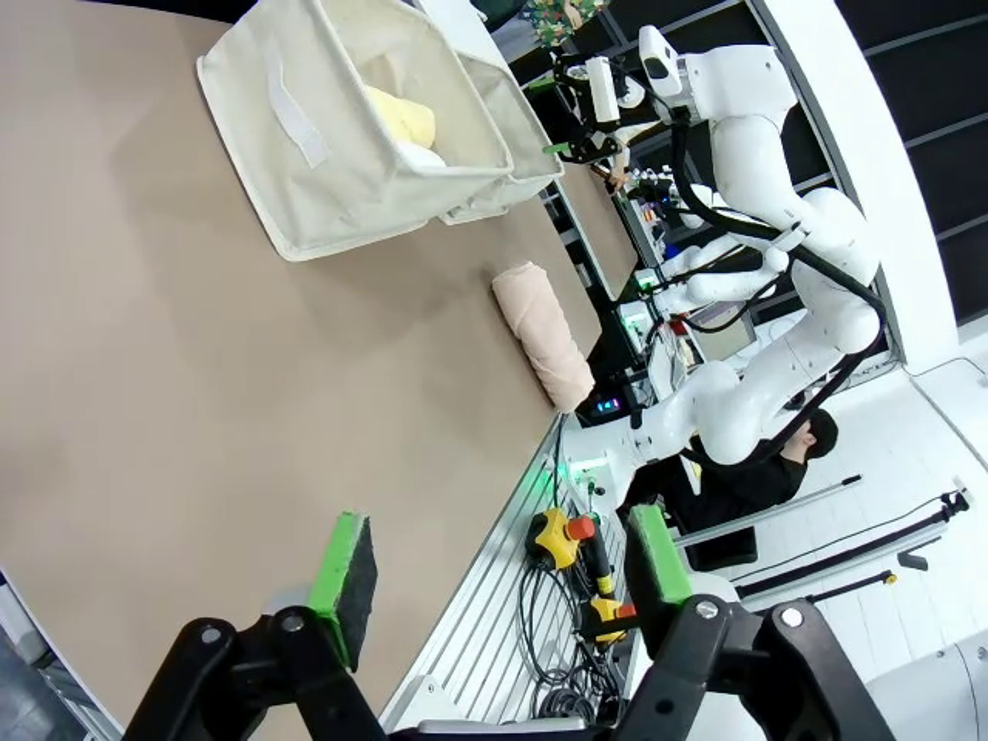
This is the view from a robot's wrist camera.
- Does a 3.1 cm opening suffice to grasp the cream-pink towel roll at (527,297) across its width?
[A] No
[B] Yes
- A
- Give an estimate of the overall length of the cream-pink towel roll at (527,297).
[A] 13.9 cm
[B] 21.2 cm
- B
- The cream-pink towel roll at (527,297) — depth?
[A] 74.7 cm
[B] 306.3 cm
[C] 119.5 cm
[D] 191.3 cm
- A
